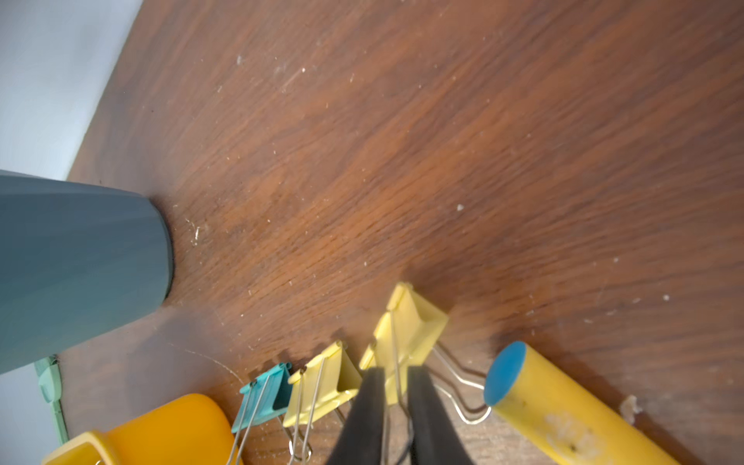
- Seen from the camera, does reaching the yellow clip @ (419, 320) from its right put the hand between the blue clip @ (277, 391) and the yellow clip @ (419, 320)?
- No.
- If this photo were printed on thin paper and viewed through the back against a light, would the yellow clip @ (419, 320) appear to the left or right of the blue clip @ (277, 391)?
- Left.
